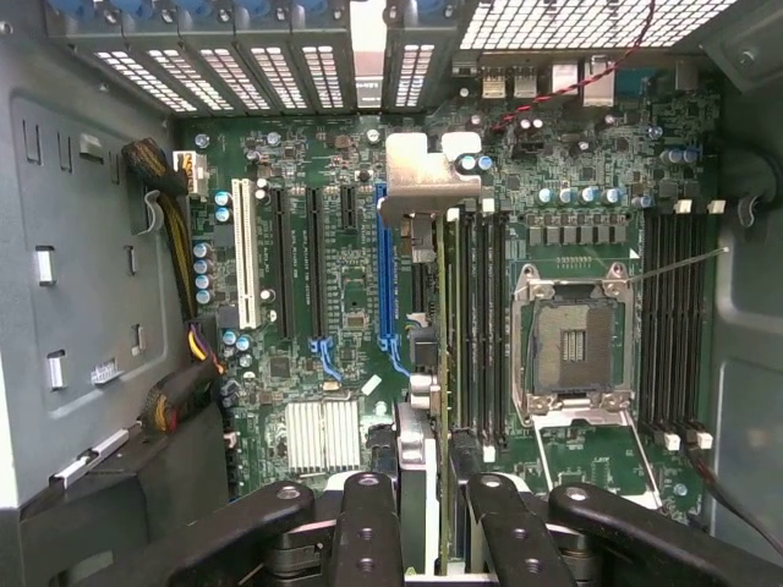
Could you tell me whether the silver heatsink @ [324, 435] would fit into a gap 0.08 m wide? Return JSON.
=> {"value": true}
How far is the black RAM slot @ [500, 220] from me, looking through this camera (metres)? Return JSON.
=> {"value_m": 0.278}
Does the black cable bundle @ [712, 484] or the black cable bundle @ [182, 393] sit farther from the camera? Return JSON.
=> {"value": "black cable bundle @ [712, 484]"}
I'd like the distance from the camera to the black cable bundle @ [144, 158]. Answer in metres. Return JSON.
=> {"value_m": 0.217}
